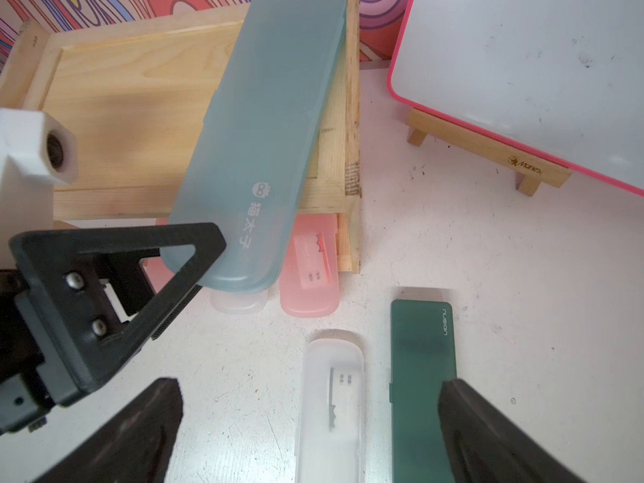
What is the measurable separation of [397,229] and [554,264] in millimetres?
192

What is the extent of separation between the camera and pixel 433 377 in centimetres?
30.4

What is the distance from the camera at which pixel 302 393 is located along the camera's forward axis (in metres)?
0.336

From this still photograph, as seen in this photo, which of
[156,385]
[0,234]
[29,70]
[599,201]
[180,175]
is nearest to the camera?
[156,385]

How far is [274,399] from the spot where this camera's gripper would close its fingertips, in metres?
0.283

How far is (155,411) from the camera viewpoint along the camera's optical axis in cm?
7.9

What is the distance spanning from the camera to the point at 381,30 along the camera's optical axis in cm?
43.9

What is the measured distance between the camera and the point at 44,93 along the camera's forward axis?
0.235 m

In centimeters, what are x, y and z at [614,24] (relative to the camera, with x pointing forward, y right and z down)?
(24.9, 26.1, -18.0)

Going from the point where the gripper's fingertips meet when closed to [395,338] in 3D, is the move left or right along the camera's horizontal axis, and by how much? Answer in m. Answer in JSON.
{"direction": "right", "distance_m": 0.088}

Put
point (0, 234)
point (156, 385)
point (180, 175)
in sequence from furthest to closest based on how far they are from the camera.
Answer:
point (180, 175) → point (0, 234) → point (156, 385)

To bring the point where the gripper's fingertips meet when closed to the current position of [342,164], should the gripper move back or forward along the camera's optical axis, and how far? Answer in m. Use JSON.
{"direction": "forward", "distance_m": 0.074}

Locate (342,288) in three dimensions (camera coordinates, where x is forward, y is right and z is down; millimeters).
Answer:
(368, 27, 60)

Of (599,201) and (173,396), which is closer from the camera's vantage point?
(173,396)

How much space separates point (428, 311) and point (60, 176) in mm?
342

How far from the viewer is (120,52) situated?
23.7 cm

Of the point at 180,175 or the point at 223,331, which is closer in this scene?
the point at 180,175

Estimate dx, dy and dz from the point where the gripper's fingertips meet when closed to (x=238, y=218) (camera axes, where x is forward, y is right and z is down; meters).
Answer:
(0.059, -0.046, -0.063)

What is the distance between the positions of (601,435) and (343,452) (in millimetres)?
271

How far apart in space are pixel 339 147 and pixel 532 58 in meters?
0.266

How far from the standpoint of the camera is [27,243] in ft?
0.345

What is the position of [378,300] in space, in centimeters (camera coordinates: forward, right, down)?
(35.7, 7.3, 7.2)

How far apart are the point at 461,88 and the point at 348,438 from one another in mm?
407

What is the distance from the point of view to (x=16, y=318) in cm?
10.7

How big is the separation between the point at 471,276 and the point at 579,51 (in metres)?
0.236

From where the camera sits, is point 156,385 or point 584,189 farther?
point 584,189

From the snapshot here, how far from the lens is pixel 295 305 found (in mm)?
331
